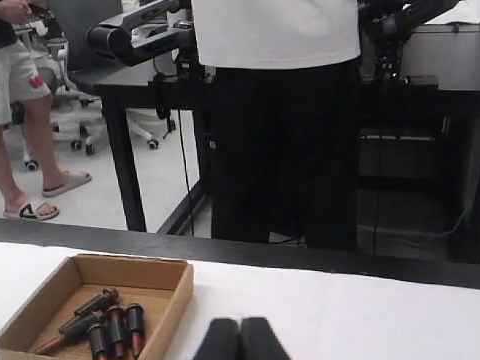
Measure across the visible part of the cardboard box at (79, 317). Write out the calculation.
Real span ~ 16.2 cm
Opposite edges: (19, 310), (176, 329)
Apparent span = sqrt((176 - 19)**2 + (329 - 310)**2) = 158 px
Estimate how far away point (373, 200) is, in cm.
224.7
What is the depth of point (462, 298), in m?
0.543
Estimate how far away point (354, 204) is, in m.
1.319
